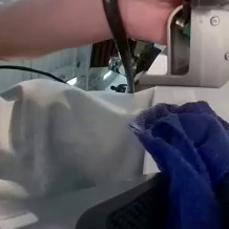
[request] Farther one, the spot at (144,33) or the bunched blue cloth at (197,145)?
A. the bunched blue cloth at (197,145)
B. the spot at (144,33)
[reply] B. the spot at (144,33)
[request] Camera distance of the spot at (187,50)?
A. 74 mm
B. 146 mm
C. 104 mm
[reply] C. 104 mm
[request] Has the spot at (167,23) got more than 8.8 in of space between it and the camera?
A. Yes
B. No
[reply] B. No
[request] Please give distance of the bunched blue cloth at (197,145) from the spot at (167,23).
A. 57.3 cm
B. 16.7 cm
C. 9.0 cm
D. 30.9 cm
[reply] C. 9.0 cm
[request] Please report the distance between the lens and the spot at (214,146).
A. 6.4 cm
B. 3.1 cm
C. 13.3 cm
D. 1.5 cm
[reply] A. 6.4 cm
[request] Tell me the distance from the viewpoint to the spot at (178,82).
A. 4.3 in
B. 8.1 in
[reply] A. 4.3 in
